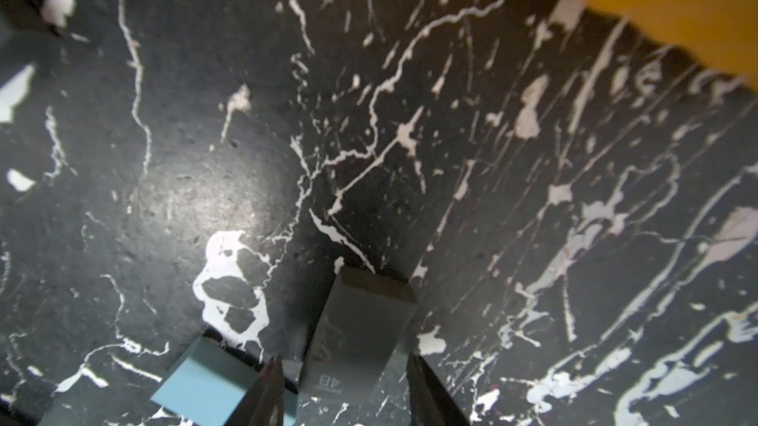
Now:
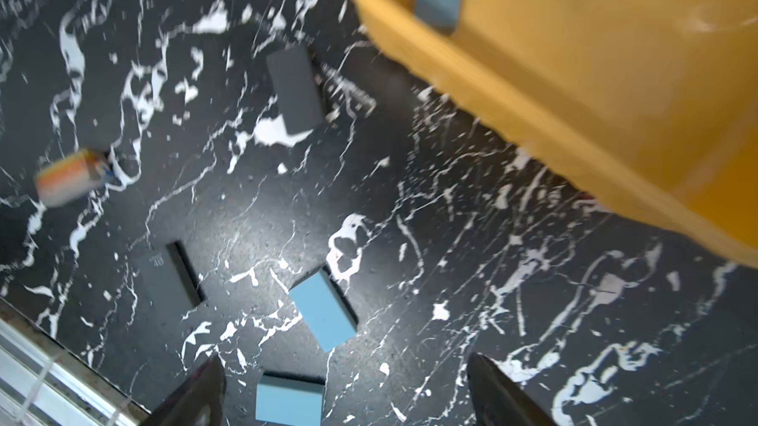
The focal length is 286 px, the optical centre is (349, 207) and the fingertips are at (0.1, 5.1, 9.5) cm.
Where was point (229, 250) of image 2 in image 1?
[25, 352]
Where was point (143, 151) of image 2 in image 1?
out of view
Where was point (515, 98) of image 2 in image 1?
out of view
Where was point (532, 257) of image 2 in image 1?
[592, 217]
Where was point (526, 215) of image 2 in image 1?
[583, 138]
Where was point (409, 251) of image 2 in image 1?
[351, 269]
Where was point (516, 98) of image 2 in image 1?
out of view
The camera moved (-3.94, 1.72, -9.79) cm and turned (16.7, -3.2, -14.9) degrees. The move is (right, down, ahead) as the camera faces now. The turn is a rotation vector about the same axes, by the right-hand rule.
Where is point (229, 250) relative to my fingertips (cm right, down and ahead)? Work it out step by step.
Match in image 1: (25, 352)
Lens distortion: small
Corrected for the turn = (25, 352) rotated by (-16.7, 3.2, 14.9) degrees = (-27, 357)
Shift in x = -27 - 229 = -256 px
Pixels from centre = -27 - 349 = -376 px
Depth = (focal length · move right - pixels from centre · move ahead) / shift = (286 · (-3.94) - (-376) · (-9.79)) / (-256) = (-1126.84 - 3681.04) / (-256) = -4807.88 / (-256) = 18.8 cm
Right of the camera ≈ -7.9 cm
Down from the camera ≈ 2.6 cm
From the fingertips = (right, down, depth) - fingertips = (-7.9, 2.6, 18.8) - (0.1, 5.1, 9.5) = (-8.0, -2.5, 9.3) cm
Between the fingers? no
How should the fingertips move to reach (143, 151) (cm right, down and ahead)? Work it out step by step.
Match in image 1: out of view, so can't triangulate
Depth by eye ≈ 18.8 cm
Right of the camera ≈ -13.6 cm
Down from the camera ≈ -3.5 cm
From the fingertips = (right, down, depth) - fingertips = (-13.6, -3.5, 18.8) - (0.1, 5.1, 9.5) = (-13.7, -8.6, 9.3) cm
Between the fingers? no
